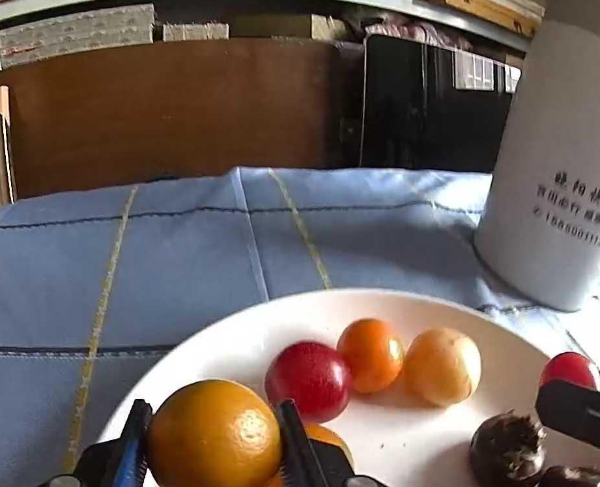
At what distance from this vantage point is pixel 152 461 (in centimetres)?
8.5

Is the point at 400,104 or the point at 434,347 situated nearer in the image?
the point at 434,347

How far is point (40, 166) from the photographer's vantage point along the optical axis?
813mm

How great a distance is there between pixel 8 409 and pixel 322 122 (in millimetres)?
966

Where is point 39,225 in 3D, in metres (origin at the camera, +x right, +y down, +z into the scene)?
(-0.239, -0.025, 0.318)

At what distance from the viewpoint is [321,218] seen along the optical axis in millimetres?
373

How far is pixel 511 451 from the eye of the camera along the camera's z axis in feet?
0.47

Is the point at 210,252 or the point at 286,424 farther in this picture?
the point at 210,252

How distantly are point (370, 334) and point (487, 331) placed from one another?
8.3cm

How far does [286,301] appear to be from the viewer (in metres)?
0.21

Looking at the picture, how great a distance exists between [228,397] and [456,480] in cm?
13.3

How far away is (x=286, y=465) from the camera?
0.302 ft

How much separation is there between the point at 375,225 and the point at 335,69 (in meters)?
0.73

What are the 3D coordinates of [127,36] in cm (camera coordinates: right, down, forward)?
(-38.0, -52.4, 82.1)

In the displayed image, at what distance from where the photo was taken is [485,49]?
3.695 feet

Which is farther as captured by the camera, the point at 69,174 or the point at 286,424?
the point at 69,174

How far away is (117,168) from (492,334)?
2.956 ft

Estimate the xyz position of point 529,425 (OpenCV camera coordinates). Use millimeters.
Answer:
(112, 75, 150)

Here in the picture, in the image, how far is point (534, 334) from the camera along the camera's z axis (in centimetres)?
26.9

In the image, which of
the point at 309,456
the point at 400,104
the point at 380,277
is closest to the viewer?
the point at 309,456

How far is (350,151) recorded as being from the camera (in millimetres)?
1057

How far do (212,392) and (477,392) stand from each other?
171 mm

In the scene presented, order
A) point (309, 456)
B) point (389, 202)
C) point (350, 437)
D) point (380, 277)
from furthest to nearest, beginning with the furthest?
1. point (389, 202)
2. point (380, 277)
3. point (350, 437)
4. point (309, 456)
